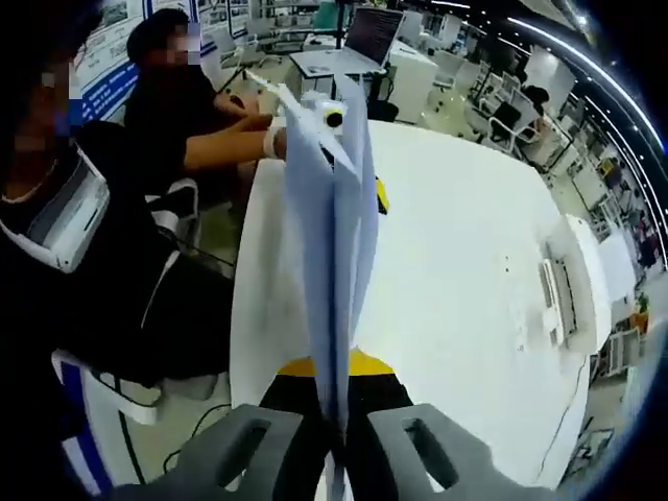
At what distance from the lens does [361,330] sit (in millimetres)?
336

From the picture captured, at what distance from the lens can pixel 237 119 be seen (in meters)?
0.836

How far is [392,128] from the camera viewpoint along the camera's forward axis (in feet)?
1.915

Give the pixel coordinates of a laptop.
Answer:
(371, 37)

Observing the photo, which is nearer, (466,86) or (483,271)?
(483,271)

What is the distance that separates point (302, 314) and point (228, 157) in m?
0.368

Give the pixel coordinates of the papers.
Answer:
[334,230]

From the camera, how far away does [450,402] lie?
0.287 meters

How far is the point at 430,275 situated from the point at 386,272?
0.090m

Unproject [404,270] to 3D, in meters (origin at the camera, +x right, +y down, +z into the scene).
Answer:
(0.127, 0.032, 0.386)

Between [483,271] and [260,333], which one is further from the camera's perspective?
[483,271]

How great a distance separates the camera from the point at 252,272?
36.0 centimetres

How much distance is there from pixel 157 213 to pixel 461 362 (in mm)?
847

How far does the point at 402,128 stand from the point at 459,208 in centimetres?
32.1

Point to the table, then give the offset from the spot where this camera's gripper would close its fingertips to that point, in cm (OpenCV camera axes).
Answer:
(459, 271), offset (24.4, -1.7, 26.9)

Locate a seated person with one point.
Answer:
[183, 99]

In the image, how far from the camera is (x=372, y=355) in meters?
0.320

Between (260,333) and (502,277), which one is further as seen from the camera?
(502,277)

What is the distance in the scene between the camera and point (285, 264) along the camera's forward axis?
372 mm

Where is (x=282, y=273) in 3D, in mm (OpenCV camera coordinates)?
(-88, 35, 364)

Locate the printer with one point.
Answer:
(569, 292)

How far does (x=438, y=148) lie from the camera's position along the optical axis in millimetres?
569
